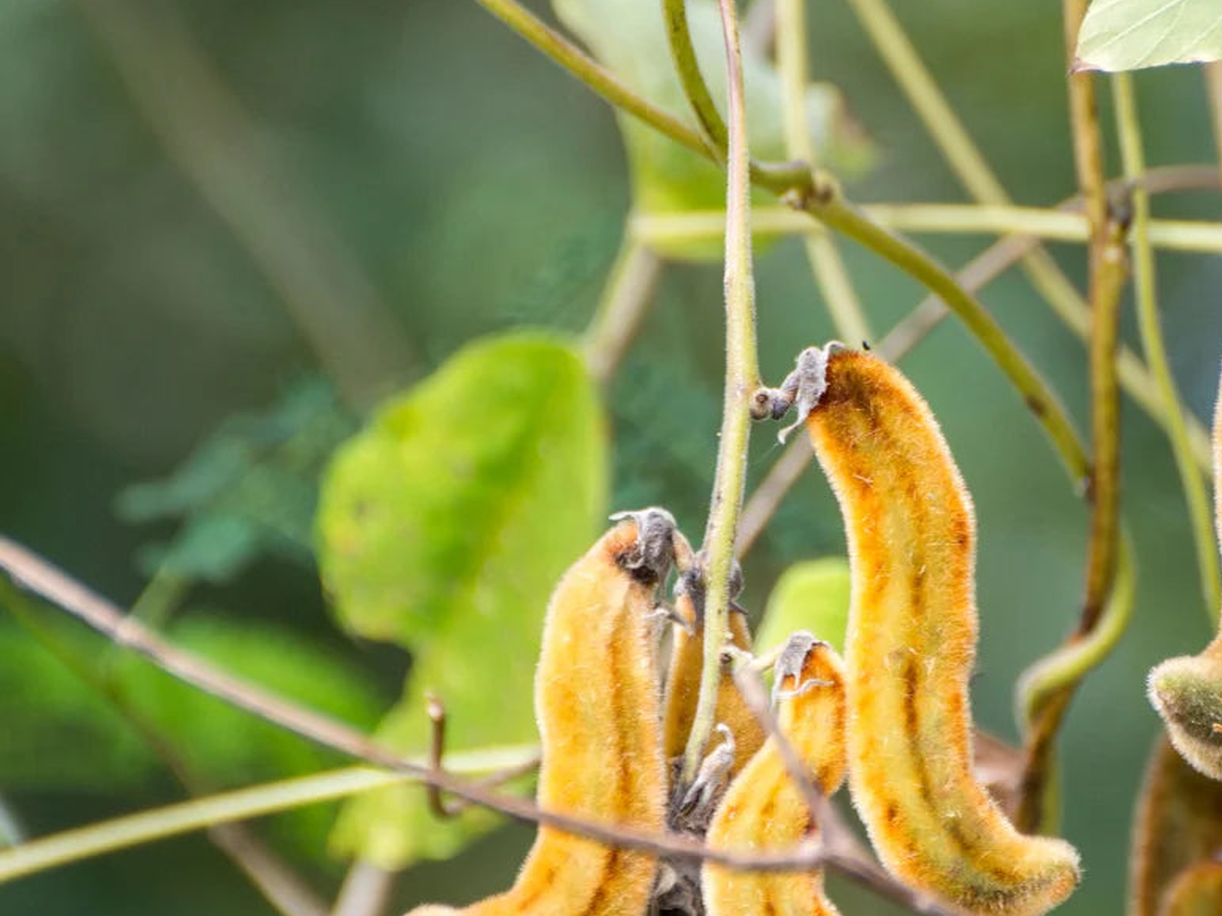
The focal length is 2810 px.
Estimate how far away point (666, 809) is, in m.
0.333
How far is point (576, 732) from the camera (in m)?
0.331
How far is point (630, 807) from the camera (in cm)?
32.9
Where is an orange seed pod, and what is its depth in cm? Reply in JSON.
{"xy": [918, 647], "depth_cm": 33.2}
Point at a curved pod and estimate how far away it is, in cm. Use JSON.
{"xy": [574, 780], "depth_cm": 32.9}
